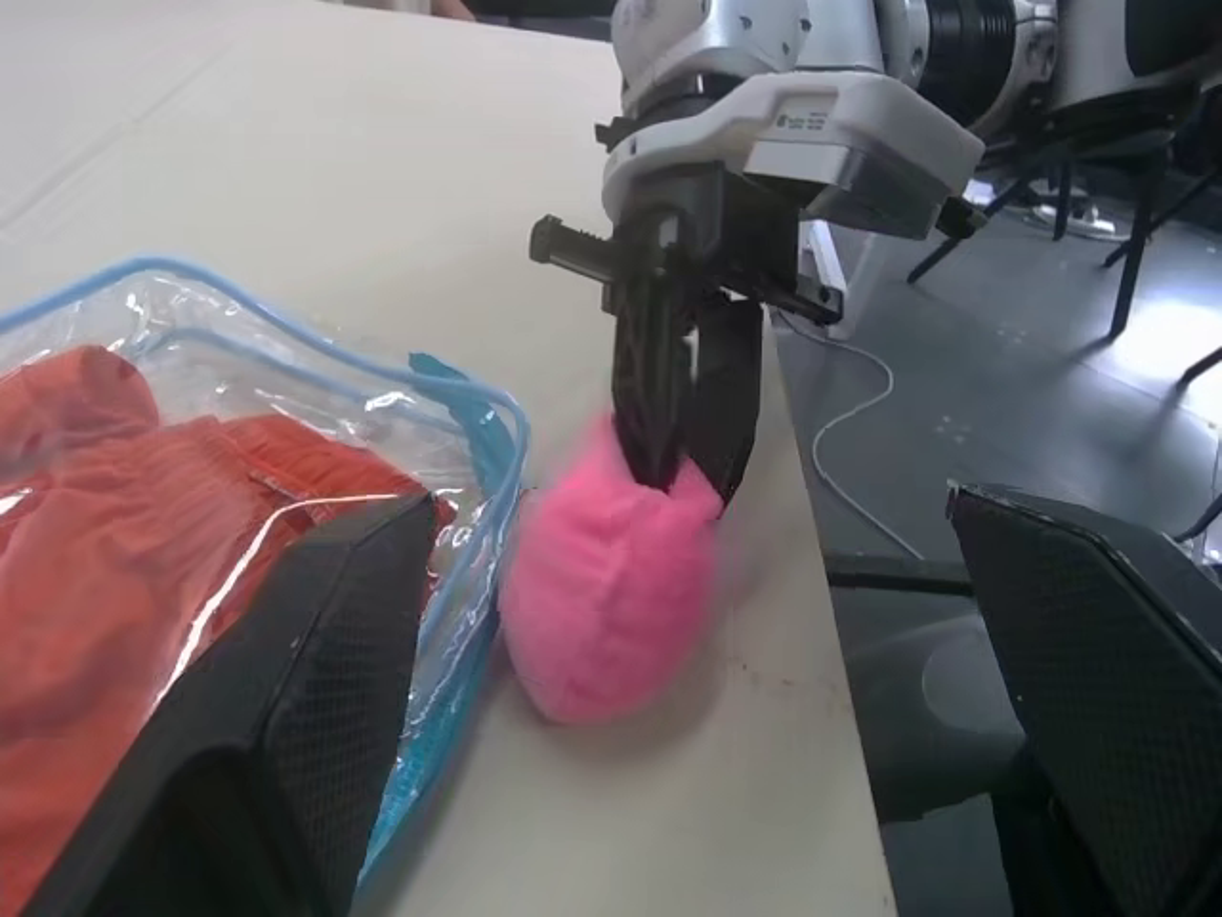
the fuzzy pink plush seen at (608, 583) range from camera - 19 cm
the fuzzy pink plush seen at (608, 583) physical width - 5 cm
